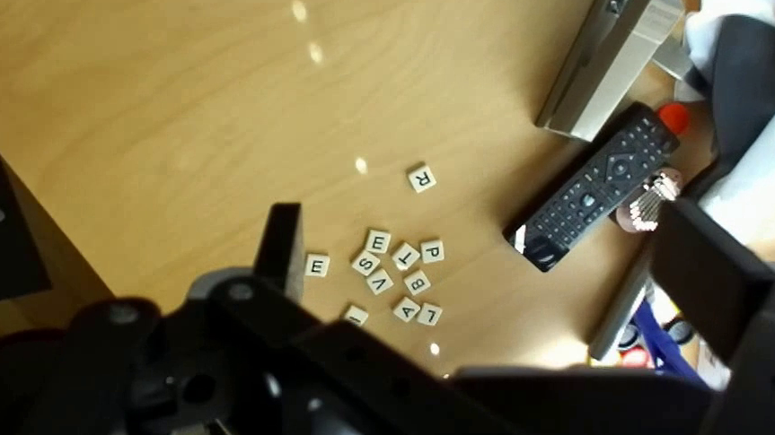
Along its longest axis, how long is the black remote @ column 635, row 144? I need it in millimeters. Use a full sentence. Taking its longest dimension, the black remote @ column 635, row 144 measures about 161 mm.
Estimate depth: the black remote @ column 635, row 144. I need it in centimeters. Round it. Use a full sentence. Looking through the camera, the black remote @ column 635, row 144 is about 55 cm away.
